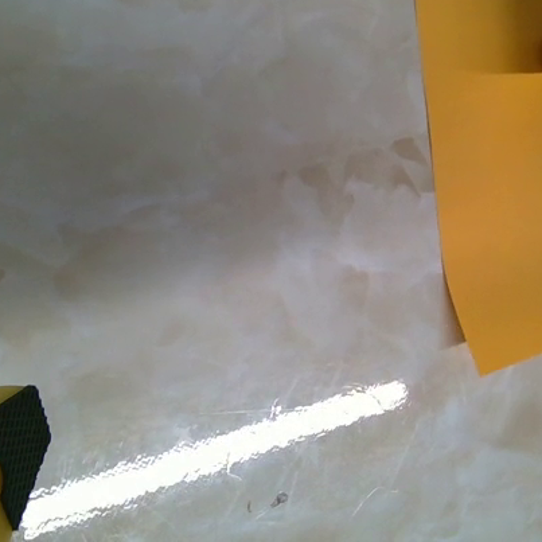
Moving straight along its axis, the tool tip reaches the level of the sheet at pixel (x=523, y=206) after 0.120 meters.
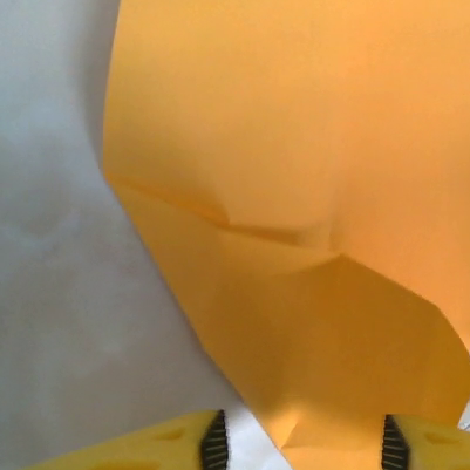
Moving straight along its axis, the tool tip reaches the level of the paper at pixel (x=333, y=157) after 0.043 meters.
